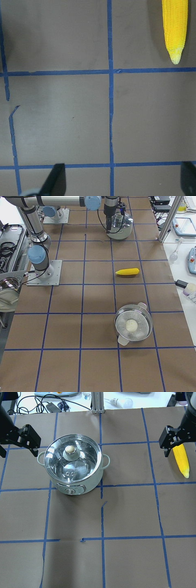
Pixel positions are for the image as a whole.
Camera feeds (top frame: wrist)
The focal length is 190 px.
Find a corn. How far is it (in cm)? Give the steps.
Pixel: (174, 29)
Opposite edges: (163, 32), (186, 32)
Size in the image = 186 - 163 = 23 px
True size ≈ 4.5 cm
Distance = focal length · true size / size in the image = 190 · 4.5 / 23 = 37.2 cm
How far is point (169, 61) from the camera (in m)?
0.438
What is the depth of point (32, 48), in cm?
42.6
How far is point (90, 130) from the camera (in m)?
0.469
